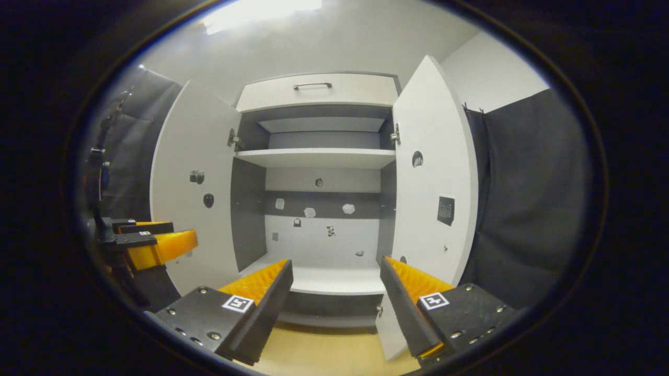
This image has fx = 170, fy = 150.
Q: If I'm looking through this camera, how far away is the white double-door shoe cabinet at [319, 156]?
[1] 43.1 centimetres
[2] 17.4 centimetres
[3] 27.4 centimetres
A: 1
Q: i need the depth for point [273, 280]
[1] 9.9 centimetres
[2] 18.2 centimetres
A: 1
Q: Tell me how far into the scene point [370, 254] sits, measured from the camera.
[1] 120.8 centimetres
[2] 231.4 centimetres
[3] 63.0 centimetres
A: 3
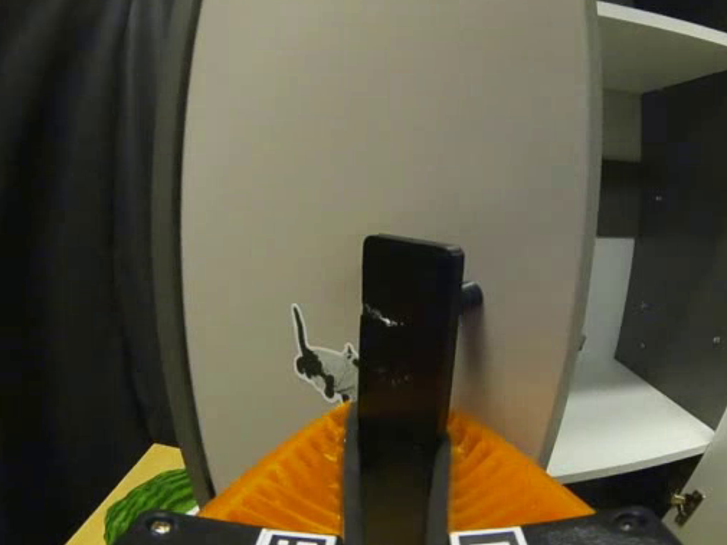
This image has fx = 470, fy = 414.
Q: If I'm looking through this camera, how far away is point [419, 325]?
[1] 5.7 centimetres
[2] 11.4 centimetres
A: 2
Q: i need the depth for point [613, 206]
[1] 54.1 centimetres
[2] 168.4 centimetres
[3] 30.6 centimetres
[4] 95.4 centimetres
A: 1
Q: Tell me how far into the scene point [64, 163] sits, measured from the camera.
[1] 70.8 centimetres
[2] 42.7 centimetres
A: 1
